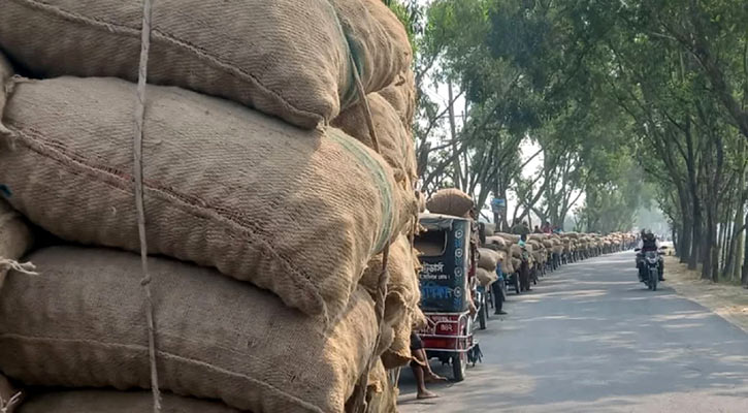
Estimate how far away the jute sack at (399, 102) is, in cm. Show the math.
Edge pixels: (379, 91), (410, 130)
Physical size ≈ 24.0 cm
Apparent size = sqrt((410 - 379)^2 + (130 - 91)^2) = 50 px
Focal length ≈ 1030 px
Depth = focal length * physical size / apparent size = 1030 * 24.0 / 50 = 494.4 cm
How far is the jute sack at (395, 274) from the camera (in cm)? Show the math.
Edge pixels: (399, 235), (399, 322)
Physical size ≈ 31.9 cm
Apparent size = 322 - 235 = 87 px
Depth = focal length * physical size / apparent size = 1030 * 31.9 / 87 = 377.7 cm
